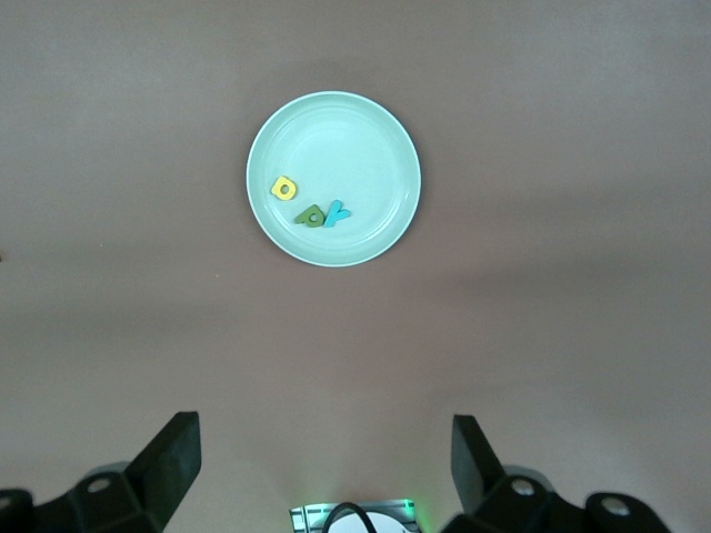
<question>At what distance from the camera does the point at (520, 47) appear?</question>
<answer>466 millimeters</answer>
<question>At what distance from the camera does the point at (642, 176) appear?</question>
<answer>510 millimeters</answer>
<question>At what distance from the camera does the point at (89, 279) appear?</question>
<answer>551 millimeters</answer>
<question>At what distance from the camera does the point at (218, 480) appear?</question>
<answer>657 millimeters</answer>
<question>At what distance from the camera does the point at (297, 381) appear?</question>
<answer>600 millimeters</answer>
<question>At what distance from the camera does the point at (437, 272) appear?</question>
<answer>549 millimeters</answer>
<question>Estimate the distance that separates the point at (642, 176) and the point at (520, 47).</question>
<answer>214 millimeters</answer>
